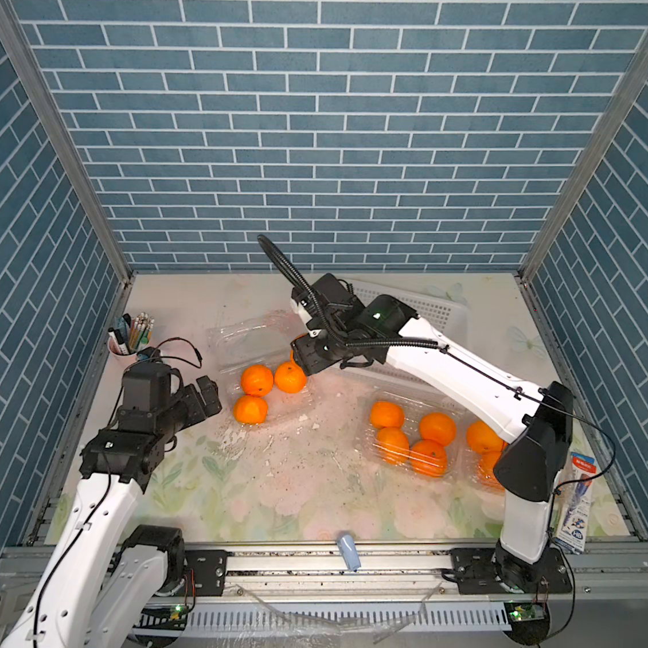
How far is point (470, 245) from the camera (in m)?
1.203
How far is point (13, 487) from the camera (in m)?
0.804
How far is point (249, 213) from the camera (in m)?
1.112
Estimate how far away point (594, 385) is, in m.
0.994
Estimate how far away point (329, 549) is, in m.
0.790
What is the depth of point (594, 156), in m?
0.972
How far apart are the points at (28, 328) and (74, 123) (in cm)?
45.7
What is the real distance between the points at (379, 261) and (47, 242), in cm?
84.3
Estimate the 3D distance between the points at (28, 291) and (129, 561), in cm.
55.9
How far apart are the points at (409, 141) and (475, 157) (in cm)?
16.4
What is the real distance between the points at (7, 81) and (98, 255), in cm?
44.0
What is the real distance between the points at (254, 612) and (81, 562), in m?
0.400
